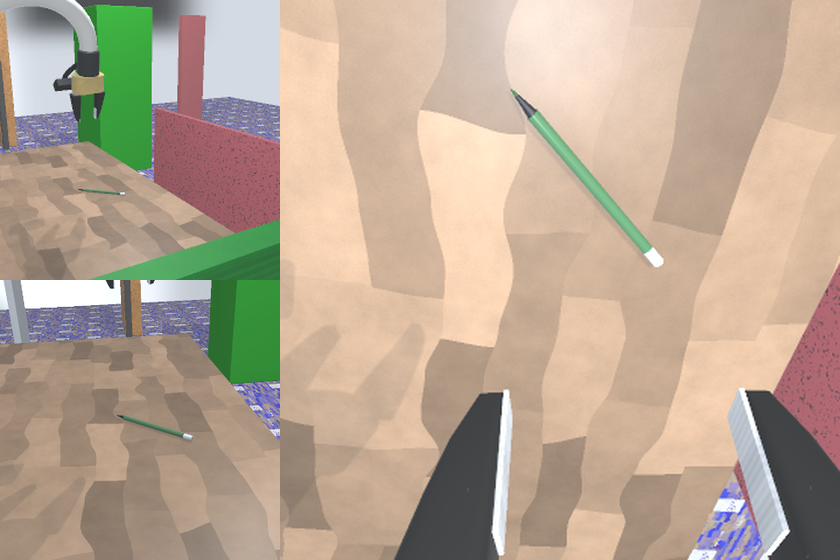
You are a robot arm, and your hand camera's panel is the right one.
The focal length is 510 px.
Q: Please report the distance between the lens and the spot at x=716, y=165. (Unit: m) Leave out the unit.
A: 0.303
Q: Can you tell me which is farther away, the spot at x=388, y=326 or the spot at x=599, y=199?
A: spot at x=388, y=326
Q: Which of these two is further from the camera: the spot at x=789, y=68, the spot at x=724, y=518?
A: spot at x=724, y=518
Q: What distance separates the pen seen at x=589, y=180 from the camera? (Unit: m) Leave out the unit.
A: 0.296
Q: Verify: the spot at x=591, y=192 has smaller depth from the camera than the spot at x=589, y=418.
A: Yes
